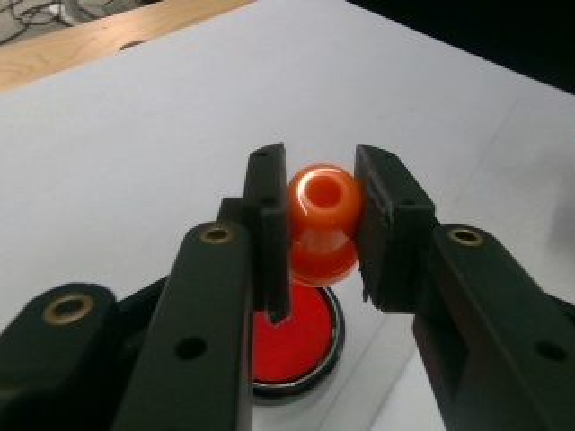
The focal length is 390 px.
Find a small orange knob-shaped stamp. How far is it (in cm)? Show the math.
Location: (322, 191)
Edge pixels: (324, 164), (324, 284)
Apparent size = 284 - 164 = 120 px
Physical size ≈ 3.2 cm
Depth = focal length * physical size / apparent size = 390 * 3.2 / 120 = 10.4 cm
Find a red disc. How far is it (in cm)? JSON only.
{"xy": [291, 345], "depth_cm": 16.9}
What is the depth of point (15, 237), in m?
0.20
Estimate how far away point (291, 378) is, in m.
0.16
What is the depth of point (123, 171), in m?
0.24
